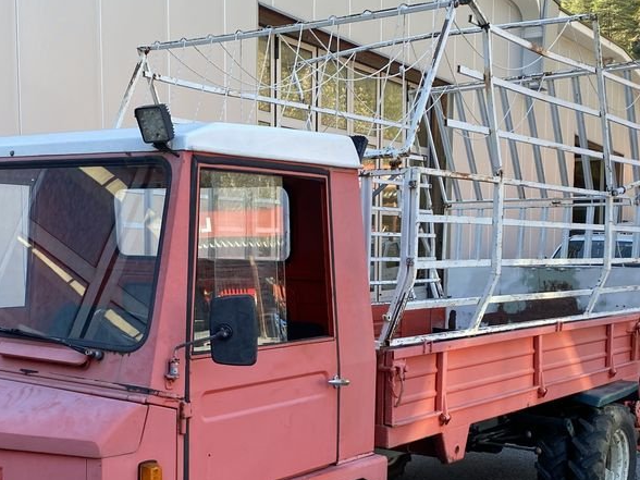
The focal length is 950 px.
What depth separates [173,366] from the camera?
116 inches

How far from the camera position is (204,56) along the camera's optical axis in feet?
30.6

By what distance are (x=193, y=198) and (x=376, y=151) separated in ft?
4.14

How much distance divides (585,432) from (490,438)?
0.60m

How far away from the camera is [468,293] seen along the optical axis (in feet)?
24.2

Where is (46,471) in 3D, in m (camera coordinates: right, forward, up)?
(-0.82, 2.75, -0.69)

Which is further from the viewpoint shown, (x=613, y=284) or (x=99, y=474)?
(x=613, y=284)

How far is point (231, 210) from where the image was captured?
336 centimetres

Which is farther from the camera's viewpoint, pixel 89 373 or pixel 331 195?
pixel 331 195

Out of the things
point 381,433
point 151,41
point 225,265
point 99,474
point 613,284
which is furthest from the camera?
point 151,41

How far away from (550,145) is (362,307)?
2088 mm

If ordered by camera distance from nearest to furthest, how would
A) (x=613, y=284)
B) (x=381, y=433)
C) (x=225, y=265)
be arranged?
(x=225, y=265)
(x=381, y=433)
(x=613, y=284)

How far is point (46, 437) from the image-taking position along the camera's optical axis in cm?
272

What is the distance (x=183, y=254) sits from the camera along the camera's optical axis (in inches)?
122

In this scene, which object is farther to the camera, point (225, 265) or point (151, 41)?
point (151, 41)

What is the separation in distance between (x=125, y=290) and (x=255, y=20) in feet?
24.5

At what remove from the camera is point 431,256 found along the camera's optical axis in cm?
531

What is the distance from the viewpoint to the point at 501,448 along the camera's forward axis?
6.25 m

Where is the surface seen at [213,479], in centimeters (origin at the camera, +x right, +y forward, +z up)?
(-35, 308, -80)

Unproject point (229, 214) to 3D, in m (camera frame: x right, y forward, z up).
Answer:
(-0.32, 3.35, 0.09)

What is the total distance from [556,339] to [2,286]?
10.9 ft

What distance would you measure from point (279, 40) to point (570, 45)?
12724 mm

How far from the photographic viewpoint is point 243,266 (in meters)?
3.40
